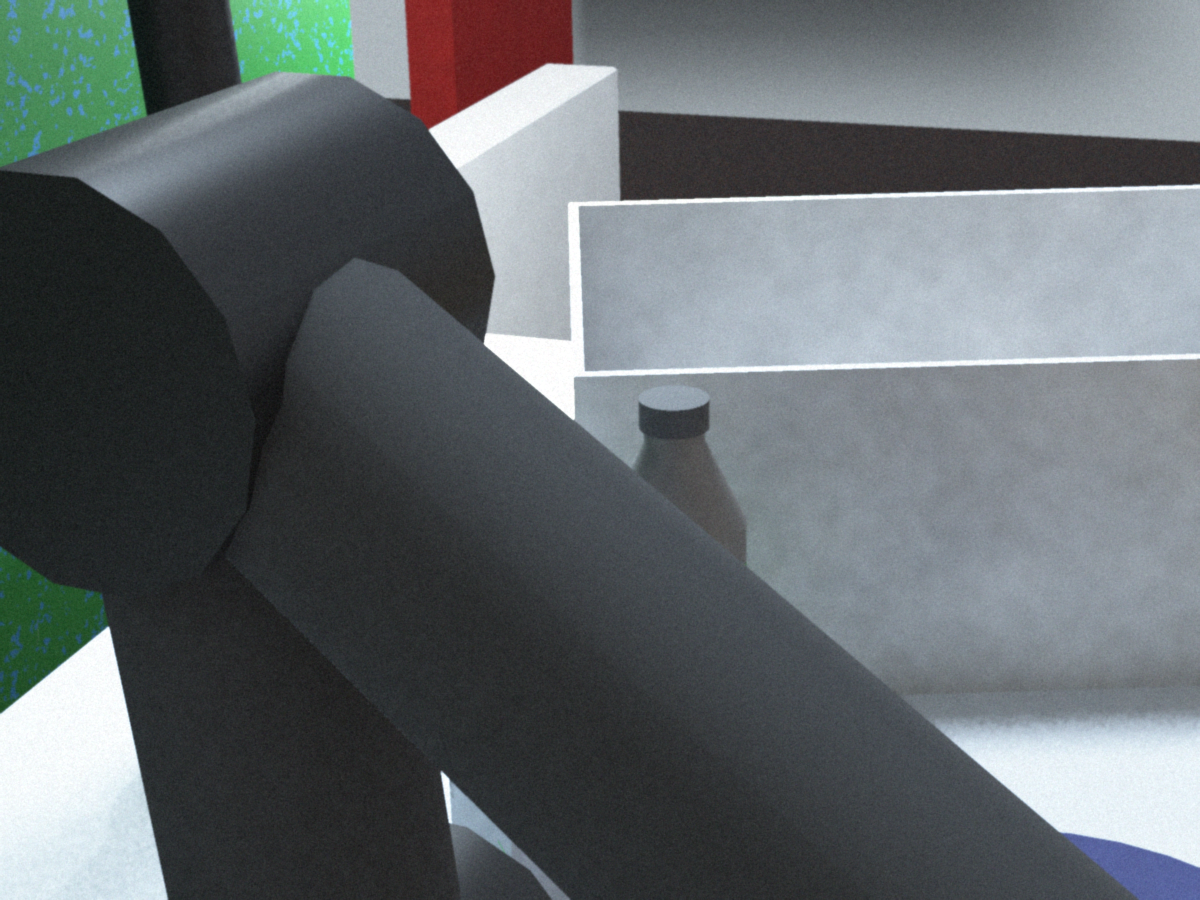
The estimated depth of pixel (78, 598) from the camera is 47.3 inches.
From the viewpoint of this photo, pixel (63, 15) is 44.4 inches away.
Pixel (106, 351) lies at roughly 17.2 inches from the camera.
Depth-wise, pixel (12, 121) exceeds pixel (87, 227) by 26.2 inches.
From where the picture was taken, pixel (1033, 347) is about 48.5 inches away.
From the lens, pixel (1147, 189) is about 47.1 inches away.
